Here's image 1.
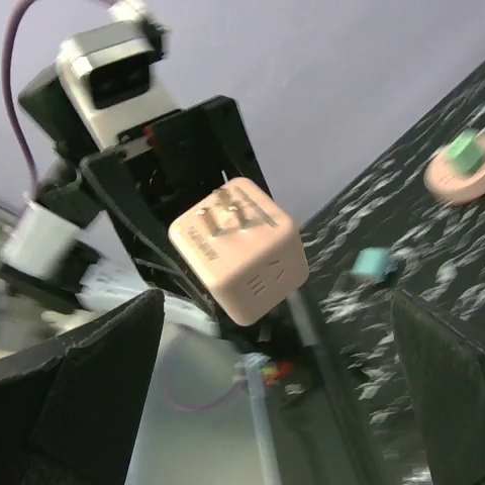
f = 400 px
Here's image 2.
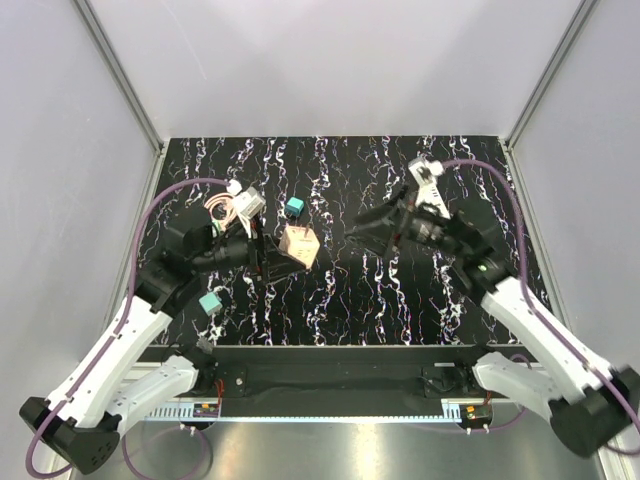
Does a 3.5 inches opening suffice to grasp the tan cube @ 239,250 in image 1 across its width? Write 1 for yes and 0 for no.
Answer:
1
